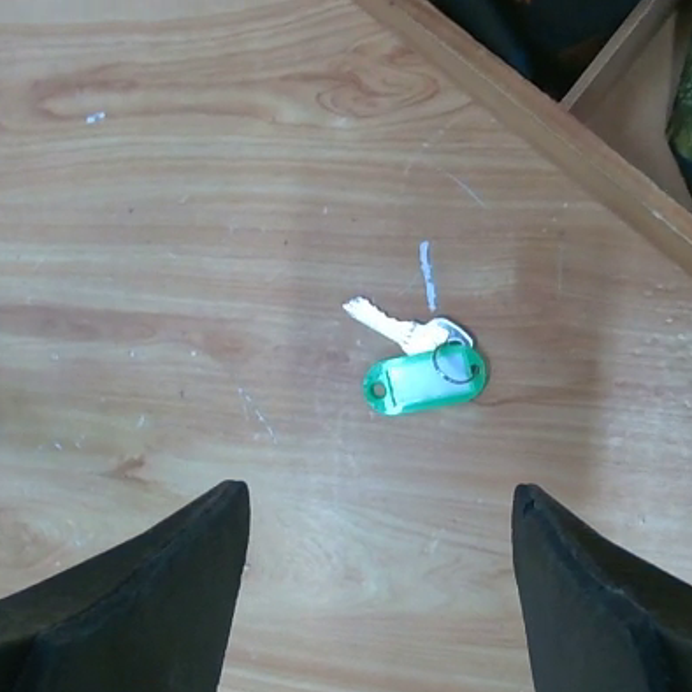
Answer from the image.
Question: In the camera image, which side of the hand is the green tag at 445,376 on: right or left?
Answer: Right

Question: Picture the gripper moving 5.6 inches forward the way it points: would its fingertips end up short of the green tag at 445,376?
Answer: No

